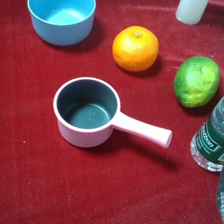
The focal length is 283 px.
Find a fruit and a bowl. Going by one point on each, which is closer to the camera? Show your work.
Fruit: pixel (135, 48), depth ≈ 44.6 cm
Bowl: pixel (61, 19), depth ≈ 54.4 cm
Depths: 44.6 < 54.4
Closer: fruit
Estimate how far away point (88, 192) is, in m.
0.369
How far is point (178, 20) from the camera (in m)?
0.565
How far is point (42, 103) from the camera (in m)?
0.440
